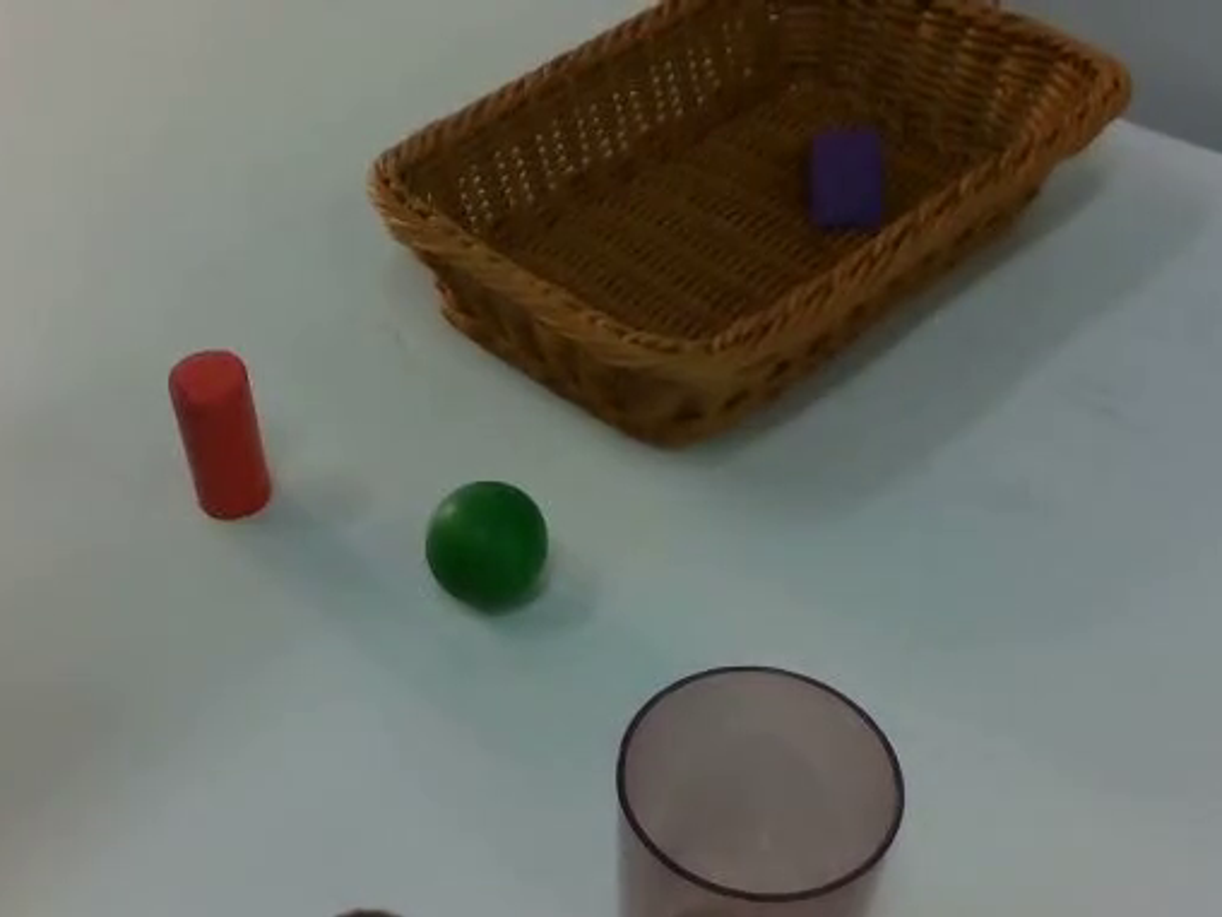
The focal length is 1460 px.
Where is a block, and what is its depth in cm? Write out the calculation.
Location: (845, 174)
Edges: (846, 126), (846, 232)
Size in the image = 232 − 126 = 106 px
Physical size ≈ 4.7 cm
Distance from the camera = focal length × physical size / size in the image = 1460 × 4.7 / 106 = 64.7 cm
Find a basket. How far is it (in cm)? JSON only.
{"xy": [573, 350], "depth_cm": 56.5}
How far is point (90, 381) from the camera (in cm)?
63.2
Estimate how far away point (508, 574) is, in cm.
50.8
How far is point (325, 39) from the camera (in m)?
0.819
